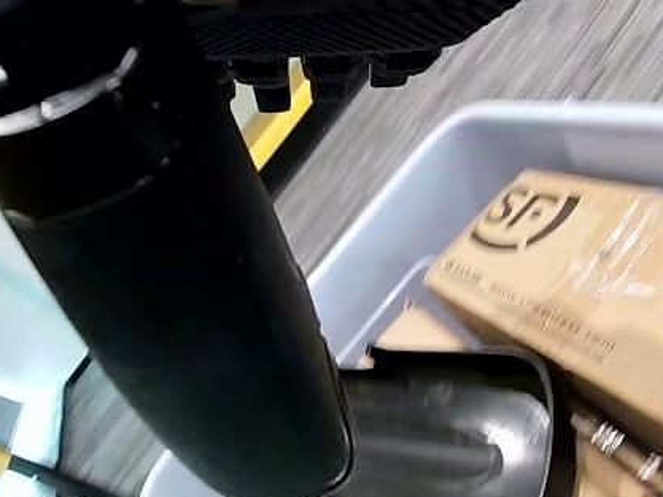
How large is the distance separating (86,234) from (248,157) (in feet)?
0.09

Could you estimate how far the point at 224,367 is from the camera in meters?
0.07

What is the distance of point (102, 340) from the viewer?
0.217ft

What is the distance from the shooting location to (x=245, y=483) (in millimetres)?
91

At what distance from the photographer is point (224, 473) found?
8.8 cm

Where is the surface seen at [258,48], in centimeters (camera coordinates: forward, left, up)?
(7.3, 1.1, 3.1)

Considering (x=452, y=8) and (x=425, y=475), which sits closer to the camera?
(x=452, y=8)

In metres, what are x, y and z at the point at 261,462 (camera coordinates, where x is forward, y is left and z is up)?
(0.089, 0.013, -0.039)

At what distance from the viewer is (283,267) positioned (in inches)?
3.08

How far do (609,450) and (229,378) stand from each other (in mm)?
295

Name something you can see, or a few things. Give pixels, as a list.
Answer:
- plastic box [522,129]

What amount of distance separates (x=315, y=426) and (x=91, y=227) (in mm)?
57

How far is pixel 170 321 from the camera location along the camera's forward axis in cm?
6.6

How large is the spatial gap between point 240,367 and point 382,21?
0.181 ft

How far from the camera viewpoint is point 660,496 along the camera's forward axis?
274 mm

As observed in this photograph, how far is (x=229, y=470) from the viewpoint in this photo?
8.8 cm

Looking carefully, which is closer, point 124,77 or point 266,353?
point 124,77
